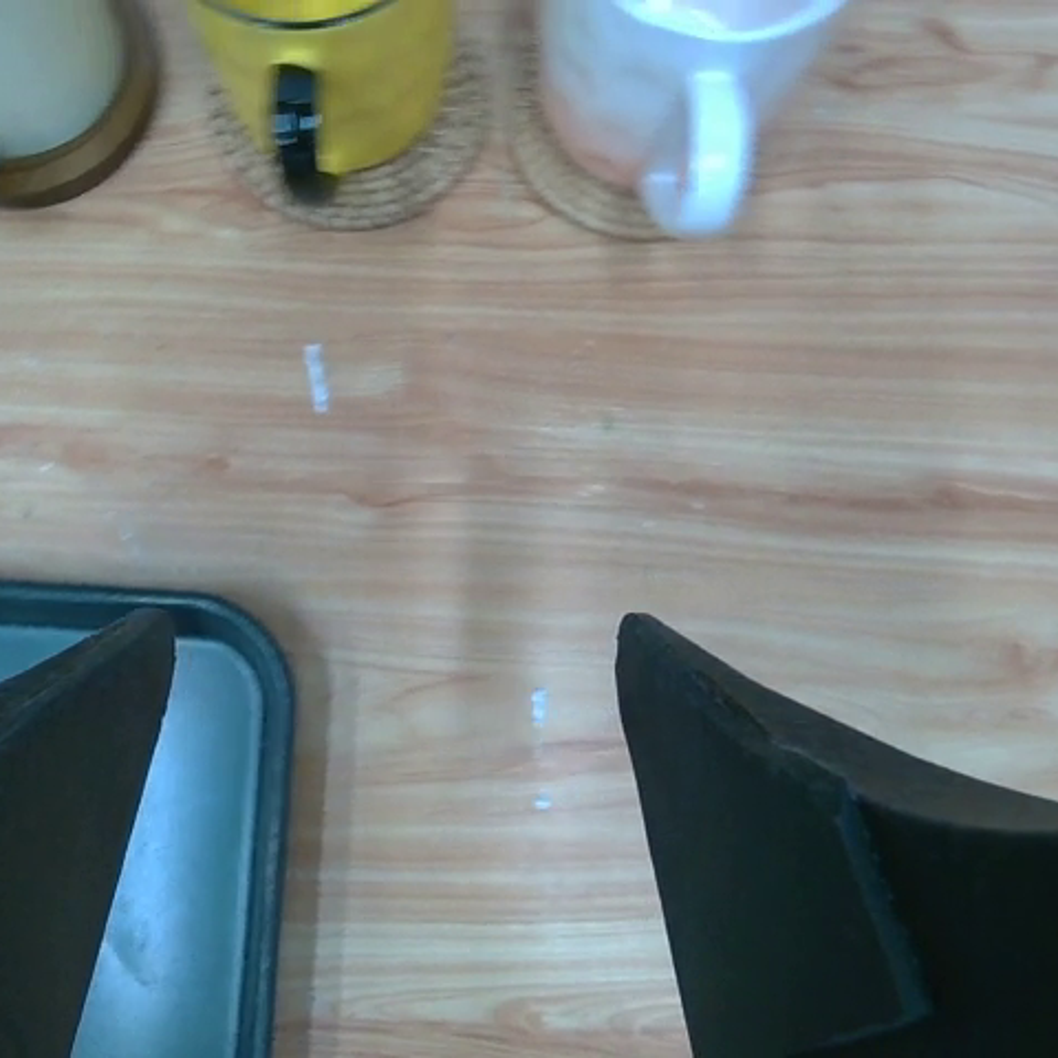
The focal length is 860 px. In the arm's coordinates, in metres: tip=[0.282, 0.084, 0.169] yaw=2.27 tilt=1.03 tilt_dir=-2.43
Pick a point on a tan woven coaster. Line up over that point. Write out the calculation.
Tan woven coaster: at (378, 197)
Going straight down, the gripper lands at: (418, 652)
Gap right in the picture: about -0.014 m
Gap up in the picture: about 0.168 m
Picture right, in the arm's axes = (cos(yaw), sin(yaw)) = (cos(2.27), sin(2.27)) = (-0.644, 0.765)
Picture up, in the arm's axes = (-sin(yaw), cos(yaw)) = (-0.765, -0.644)
Move = gap right * picture right + gap up * picture up = -0.014 * (-0.644, 0.765) + 0.168 * (-0.765, -0.644) = (-0.120, -0.119) m
Target = tip + move = (0.282, 0.084) + (-0.120, -0.119) = (0.162, -0.035) m
Length of the move = sqrt((-0.120)^2 + (-0.119)^2) = 0.169 m
Lined up to begin with (within 0.02 m)? 0.169 >= 0.02, so no
